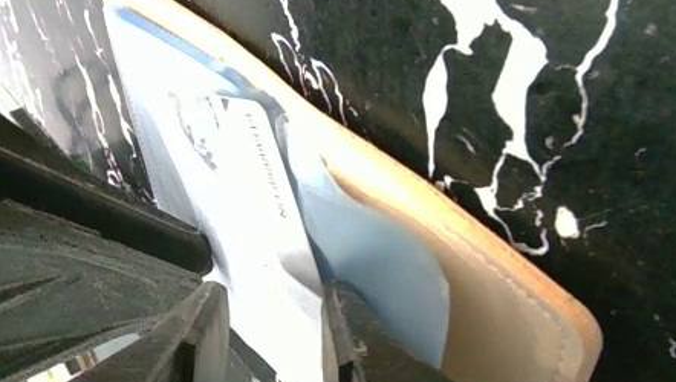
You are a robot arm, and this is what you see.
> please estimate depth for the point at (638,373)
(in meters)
0.092
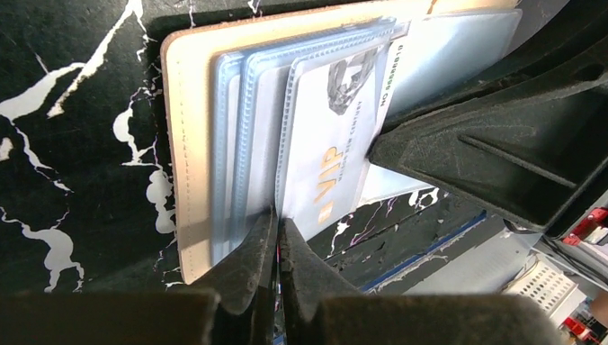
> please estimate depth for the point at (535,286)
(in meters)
0.837
